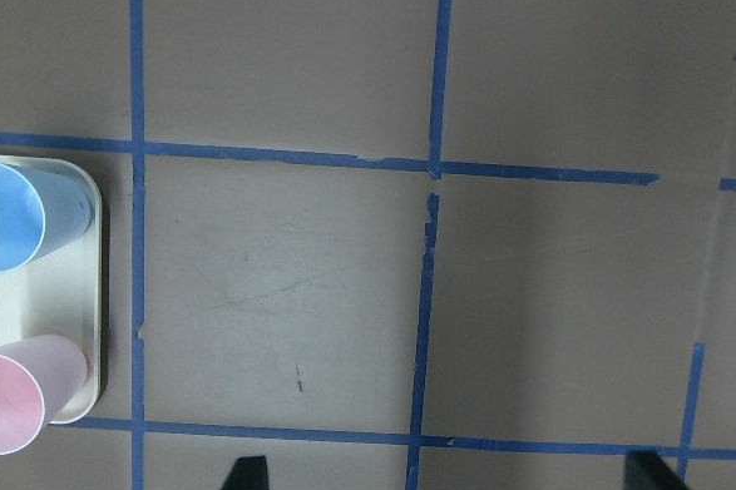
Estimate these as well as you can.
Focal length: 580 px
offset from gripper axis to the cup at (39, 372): Left by 27 cm / down by 6 cm
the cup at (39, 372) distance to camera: 42 cm
